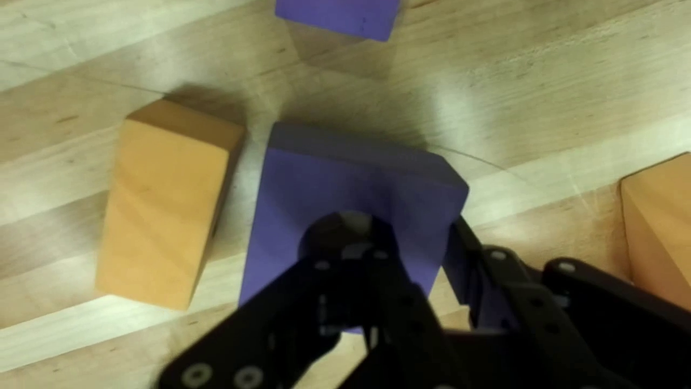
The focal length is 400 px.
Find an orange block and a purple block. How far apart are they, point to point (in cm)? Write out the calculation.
Orange block: pixel (178, 149), depth: about 14.2 cm
Purple block: pixel (360, 18), depth: about 12.8 cm
Gap across the image: about 7.6 cm
Depth gap = 14.2 - 12.8 = 1.4 cm
Distance = sqrt(gap across the image^2 + depth gap^2) = sqrt(7.6^2 + 1.4^2) = 7.7 cm
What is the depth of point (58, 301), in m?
0.210
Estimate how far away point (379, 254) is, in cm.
12.7
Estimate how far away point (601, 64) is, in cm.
17.5
